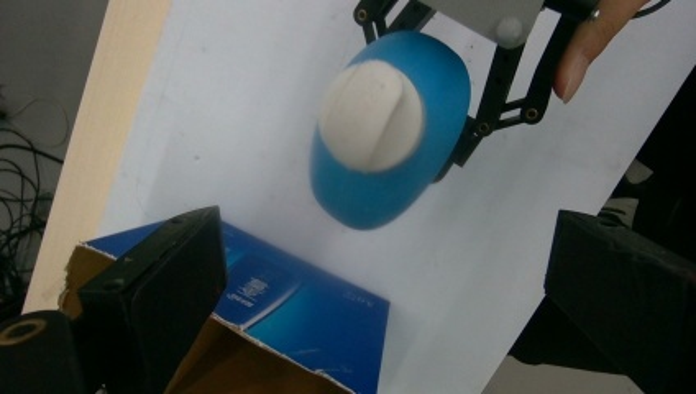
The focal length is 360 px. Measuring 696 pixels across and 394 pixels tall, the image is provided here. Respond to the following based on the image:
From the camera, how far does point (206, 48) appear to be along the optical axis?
0.39 meters

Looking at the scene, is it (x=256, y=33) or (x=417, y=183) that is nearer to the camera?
(x=417, y=183)

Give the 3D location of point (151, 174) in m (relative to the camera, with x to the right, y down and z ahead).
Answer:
(-0.235, -0.026, 0.426)

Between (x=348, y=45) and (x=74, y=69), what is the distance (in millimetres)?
1241

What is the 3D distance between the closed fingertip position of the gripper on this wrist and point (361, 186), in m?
0.02

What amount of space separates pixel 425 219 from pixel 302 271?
144 millimetres

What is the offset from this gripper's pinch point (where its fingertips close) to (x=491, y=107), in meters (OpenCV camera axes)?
(0.059, -0.050, 0.058)

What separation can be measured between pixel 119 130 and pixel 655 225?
0.76 meters

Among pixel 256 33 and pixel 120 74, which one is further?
pixel 120 74

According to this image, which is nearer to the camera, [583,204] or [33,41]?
[583,204]

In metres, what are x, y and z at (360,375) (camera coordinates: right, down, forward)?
(0.010, 0.133, 0.265)

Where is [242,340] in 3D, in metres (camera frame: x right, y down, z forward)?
(-0.113, 0.155, 0.382)

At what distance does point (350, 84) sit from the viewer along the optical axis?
0.349 ft

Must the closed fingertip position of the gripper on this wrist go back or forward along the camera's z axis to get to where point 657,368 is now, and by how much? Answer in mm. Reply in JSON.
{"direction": "back", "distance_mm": 50}

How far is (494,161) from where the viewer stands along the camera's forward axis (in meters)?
0.36

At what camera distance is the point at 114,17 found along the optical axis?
0.42 m

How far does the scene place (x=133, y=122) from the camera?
1.378 ft

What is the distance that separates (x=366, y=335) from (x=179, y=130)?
1.010 feet

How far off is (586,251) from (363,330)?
0.886 feet

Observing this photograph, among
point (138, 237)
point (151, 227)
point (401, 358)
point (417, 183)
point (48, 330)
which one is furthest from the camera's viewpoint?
point (401, 358)

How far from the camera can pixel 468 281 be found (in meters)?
0.38

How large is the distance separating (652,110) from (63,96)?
5.049 ft

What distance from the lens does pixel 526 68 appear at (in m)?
0.34

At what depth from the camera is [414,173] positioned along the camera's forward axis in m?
0.13

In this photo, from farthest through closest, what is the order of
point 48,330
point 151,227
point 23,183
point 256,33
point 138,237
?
point 23,183
point 256,33
point 151,227
point 138,237
point 48,330

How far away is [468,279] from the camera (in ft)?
1.26

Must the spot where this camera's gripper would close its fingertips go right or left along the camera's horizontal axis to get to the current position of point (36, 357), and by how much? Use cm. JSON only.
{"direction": "left", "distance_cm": 5.5}
